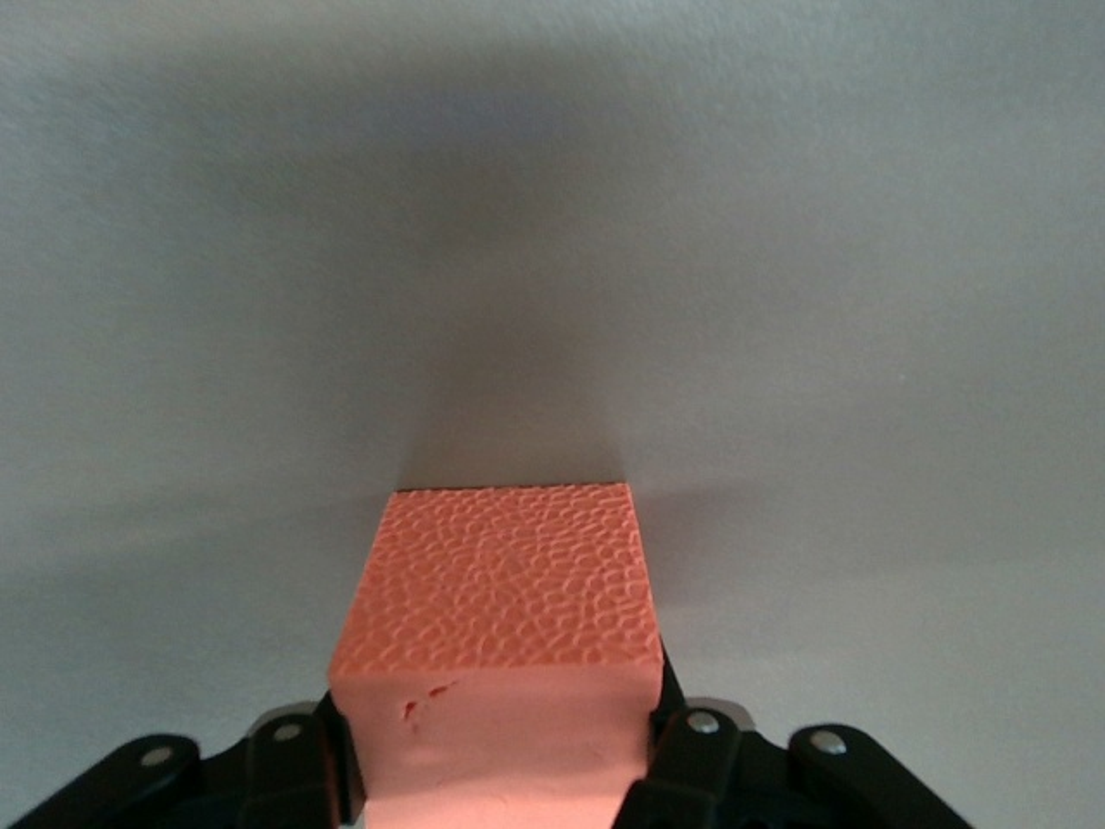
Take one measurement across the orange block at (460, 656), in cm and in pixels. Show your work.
True span: about 5.8 cm
Endpoints: (334, 656), (662, 656)
Apparent span = 662 - 334 = 328 px
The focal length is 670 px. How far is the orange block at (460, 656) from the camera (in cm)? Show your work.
Depth = focal length * true span / apparent span = 670 * 5.8 / 328 = 11.8 cm
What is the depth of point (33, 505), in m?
0.169
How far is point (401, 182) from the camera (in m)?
0.136
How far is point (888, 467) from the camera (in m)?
0.168
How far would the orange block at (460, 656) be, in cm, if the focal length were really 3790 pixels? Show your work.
Depth = focal length * true span / apparent span = 3790 * 5.8 / 328 = 67.0 cm
